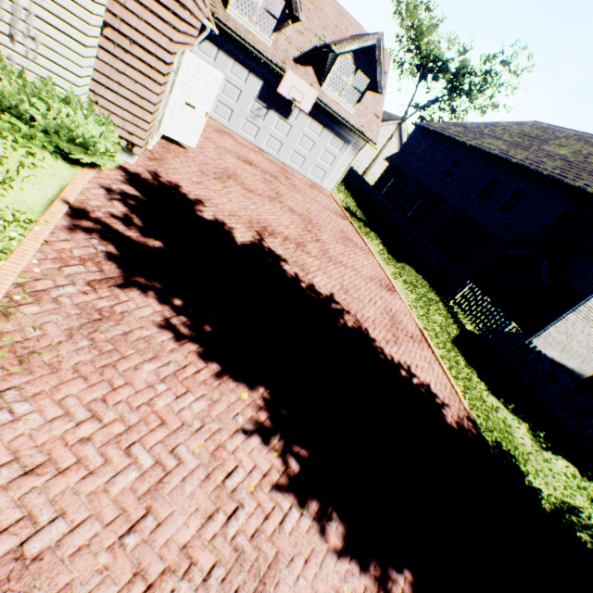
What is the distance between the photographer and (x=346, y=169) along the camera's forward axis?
17.1m

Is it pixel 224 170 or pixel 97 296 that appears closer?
pixel 97 296

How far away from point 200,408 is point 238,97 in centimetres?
1511

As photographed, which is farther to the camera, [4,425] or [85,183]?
[85,183]

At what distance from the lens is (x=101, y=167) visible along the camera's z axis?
5.90m

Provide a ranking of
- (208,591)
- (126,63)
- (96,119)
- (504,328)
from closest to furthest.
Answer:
(208,591)
(96,119)
(126,63)
(504,328)

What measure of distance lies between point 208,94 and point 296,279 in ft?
19.8

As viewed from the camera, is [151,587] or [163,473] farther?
[163,473]

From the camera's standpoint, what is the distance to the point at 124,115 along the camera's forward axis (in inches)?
246

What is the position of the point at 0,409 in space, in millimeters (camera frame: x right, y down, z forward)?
(-2878, 1095, 2883)

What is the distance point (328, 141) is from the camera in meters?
16.1

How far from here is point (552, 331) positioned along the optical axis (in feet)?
43.9

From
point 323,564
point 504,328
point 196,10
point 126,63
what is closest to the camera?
point 323,564

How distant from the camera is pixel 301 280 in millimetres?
7773

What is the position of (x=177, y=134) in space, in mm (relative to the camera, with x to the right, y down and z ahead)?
(-3595, -4882, 8953)

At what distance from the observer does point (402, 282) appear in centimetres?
1273

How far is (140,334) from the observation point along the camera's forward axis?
4.18 m

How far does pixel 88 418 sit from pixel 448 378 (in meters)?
8.80

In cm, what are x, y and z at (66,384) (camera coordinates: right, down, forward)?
(-257, 98, 331)

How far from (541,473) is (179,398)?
394 inches

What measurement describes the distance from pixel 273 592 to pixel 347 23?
2308cm

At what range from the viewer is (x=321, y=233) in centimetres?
1127

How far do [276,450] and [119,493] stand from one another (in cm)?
195
